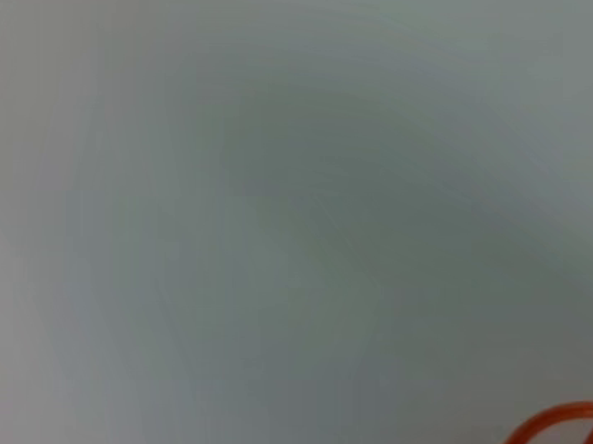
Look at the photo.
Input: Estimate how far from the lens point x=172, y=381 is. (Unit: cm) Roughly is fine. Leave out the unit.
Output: 24
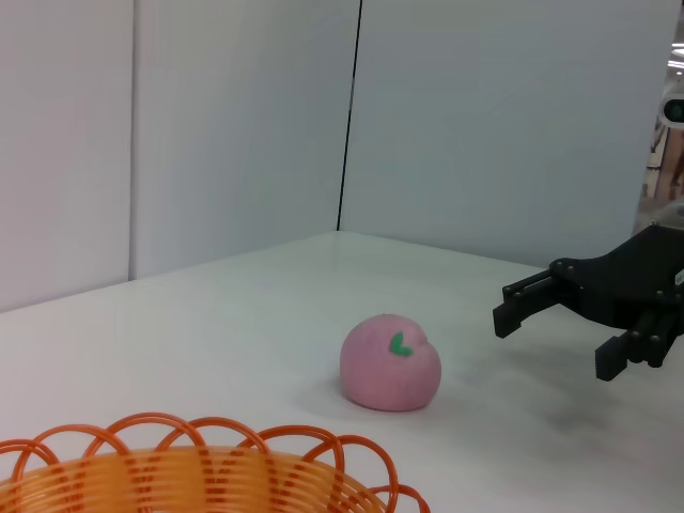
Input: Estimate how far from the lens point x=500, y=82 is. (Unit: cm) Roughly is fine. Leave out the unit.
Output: 77
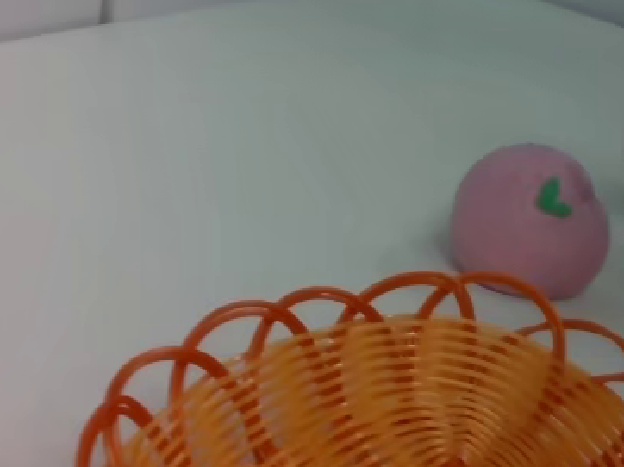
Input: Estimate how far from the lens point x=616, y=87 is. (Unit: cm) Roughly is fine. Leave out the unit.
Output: 67
